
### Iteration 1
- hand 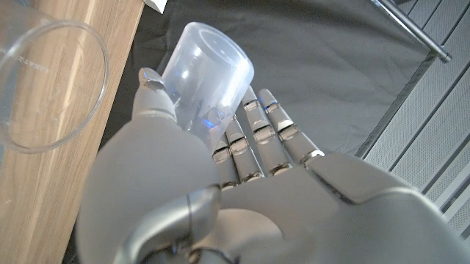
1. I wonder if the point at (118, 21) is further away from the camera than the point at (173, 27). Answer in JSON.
{"estimate": false}
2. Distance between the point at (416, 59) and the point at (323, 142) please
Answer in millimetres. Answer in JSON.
{"estimate_mm": 381}

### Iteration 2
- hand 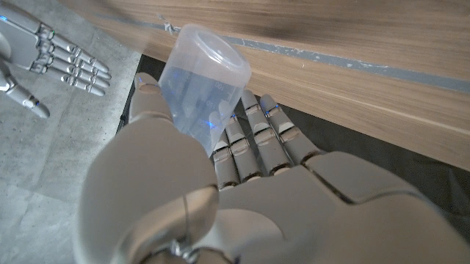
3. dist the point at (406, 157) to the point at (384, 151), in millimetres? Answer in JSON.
{"estimate_mm": 39}
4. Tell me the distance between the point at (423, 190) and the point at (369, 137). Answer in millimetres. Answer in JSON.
{"estimate_mm": 133}
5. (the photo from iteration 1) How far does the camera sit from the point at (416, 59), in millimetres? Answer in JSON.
{"estimate_mm": 538}

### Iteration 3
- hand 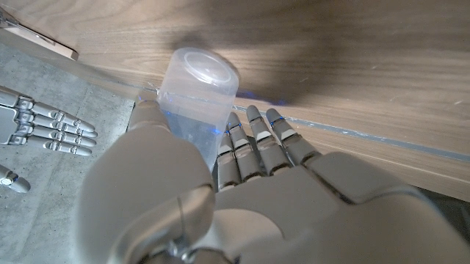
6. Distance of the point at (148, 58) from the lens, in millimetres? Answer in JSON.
{"estimate_mm": 197}
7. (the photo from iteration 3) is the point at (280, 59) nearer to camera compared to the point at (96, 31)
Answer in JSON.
{"estimate": true}
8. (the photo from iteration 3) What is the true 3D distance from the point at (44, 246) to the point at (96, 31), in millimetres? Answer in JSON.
{"estimate_mm": 1088}

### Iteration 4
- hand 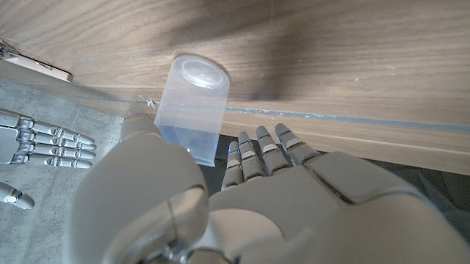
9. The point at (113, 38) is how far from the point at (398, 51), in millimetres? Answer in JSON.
{"estimate_mm": 238}
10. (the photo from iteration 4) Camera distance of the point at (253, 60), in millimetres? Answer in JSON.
{"estimate_mm": 148}
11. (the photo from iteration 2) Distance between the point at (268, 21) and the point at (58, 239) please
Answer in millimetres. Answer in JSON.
{"estimate_mm": 1429}
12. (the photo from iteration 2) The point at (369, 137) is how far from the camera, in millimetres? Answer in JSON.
{"estimate_mm": 395}
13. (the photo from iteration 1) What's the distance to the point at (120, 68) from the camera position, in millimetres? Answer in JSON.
{"estimate_mm": 435}
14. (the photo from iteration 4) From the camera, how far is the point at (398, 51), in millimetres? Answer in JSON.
{"estimate_mm": 105}
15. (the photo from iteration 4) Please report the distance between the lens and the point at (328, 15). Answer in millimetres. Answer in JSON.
{"estimate_mm": 93}
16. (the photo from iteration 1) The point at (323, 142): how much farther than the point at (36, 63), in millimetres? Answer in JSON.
{"estimate_mm": 358}
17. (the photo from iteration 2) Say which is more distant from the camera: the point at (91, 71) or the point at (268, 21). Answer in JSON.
{"estimate": "point at (91, 71)"}
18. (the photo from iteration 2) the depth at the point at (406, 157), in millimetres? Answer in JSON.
{"estimate_mm": 363}
